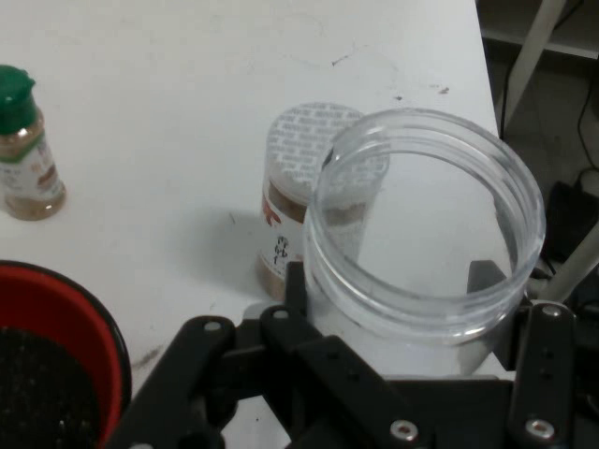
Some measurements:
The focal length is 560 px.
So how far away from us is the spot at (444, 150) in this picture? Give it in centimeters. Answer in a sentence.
The distance from the camera to the spot at (444, 150) is 18 cm.

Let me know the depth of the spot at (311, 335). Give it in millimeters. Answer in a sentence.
The spot at (311, 335) has a depth from the camera of 134 mm.

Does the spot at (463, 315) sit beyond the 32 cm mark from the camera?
No

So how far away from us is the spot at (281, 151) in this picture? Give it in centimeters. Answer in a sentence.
In camera coordinates, the spot at (281, 151) has a depth of 28 cm.

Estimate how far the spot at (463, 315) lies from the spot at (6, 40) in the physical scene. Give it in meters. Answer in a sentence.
The estimated distance from the spot at (463, 315) to the spot at (6, 40) is 0.50 m.

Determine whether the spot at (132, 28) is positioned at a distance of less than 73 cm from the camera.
Yes

